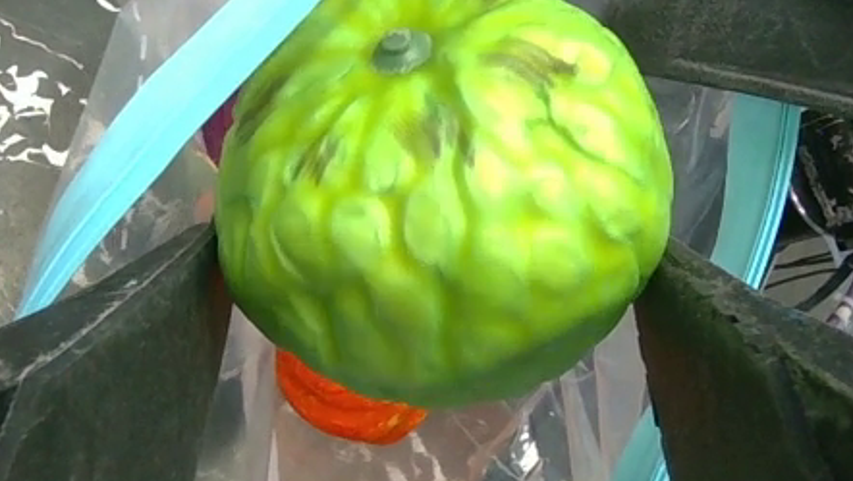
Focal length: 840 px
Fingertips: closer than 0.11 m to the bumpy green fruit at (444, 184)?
yes
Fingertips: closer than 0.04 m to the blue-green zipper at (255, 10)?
no
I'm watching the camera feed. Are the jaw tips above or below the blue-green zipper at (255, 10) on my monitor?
below
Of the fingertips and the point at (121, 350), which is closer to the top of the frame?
the fingertips
